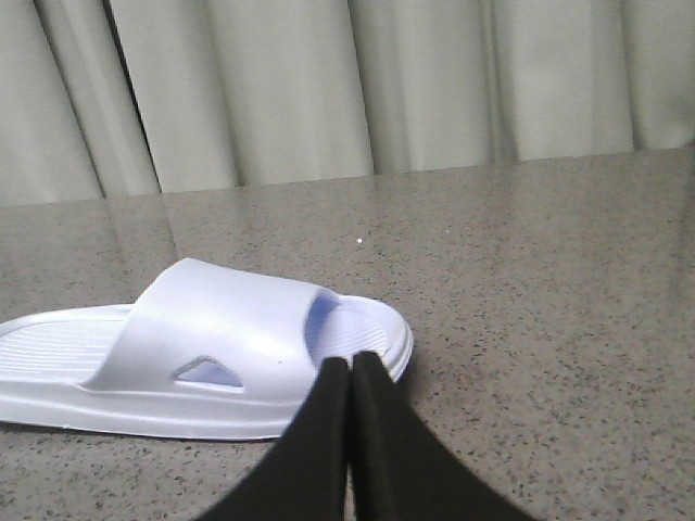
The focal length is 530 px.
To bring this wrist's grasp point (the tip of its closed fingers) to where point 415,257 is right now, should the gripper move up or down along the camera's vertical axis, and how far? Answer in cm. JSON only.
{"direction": "up", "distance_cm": 2.6}

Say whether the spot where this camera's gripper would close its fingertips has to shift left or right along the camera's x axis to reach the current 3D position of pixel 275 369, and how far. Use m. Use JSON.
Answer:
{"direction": "left", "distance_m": 0.033}

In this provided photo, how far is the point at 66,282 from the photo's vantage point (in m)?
0.430

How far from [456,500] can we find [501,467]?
16.0cm

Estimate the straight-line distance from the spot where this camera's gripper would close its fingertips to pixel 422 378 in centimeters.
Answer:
15.3

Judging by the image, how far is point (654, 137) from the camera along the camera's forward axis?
23.98 inches

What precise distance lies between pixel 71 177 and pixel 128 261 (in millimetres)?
275

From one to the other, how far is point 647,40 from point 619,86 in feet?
0.175

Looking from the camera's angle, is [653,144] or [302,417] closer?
[302,417]

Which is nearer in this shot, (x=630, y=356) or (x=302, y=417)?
(x=302, y=417)

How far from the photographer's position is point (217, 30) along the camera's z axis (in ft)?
2.009

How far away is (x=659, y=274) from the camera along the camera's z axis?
1.098 feet

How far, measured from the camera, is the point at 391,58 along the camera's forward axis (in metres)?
0.599

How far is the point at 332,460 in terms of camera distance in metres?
0.074

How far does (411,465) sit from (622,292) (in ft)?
0.950

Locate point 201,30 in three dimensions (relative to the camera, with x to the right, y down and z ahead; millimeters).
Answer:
(-168, -245, 601)

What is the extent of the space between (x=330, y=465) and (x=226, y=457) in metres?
0.173

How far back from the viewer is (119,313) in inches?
12.30

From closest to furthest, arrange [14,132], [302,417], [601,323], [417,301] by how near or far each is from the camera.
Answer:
[302,417], [601,323], [417,301], [14,132]

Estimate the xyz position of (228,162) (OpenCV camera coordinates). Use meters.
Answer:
(-0.150, -0.107, 0.650)

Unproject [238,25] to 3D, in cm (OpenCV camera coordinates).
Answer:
(-12.9, -25.5, 61.0)

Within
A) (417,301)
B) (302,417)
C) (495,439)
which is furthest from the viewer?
(417,301)

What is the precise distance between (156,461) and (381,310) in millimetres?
124

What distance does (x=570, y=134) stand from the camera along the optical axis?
59.8cm

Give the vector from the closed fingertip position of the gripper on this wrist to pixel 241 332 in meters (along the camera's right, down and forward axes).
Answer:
(-0.049, 0.005, 0.118)

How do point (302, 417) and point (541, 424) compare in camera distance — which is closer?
point (302, 417)

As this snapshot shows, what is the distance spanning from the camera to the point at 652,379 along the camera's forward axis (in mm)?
244
